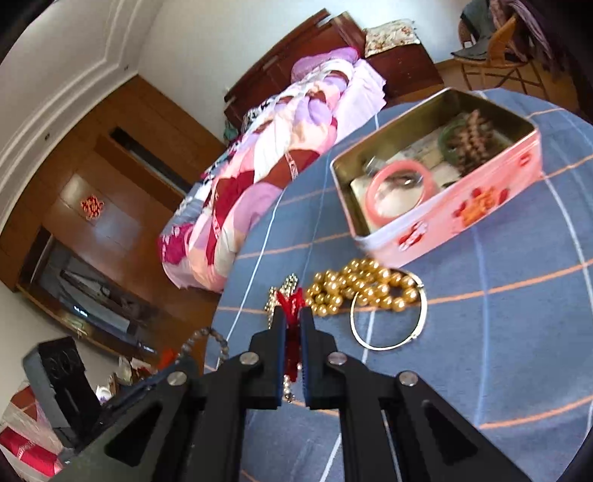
<question>the surface at (187,210) or the surface at (253,400) nearer to camera
Tell me briefly.</question>
<answer>The closer one is the surface at (253,400).</answer>
<question>Who is nearer to the camera, the surface at (120,288) or the surface at (194,156)? Tell me briefly.</question>
<answer>That's the surface at (120,288).</answer>
<question>depth from camera for the surface at (364,230)
(in cm) Tell me briefly.</question>
<answer>Its depth is about 21 centimetres.</answer>
<question>Report the depth value at the surface at (144,237). (in cm) Tell me briefly.</question>
<answer>It's 250 centimetres away.</answer>
